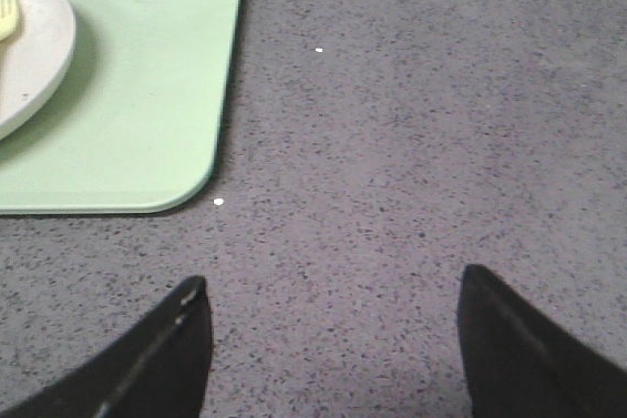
After mirroring the image top-to-bottom, is the plate located at (30, 63) on the left or right side?
left
To slide the fork located at (3, 19) to the horizontal centre of the photo, which way should it move, right or left?
right
If a tag for the gripper must sit beside it facing away from the fork located at (3, 19), should it go on the gripper's right or left side?
right
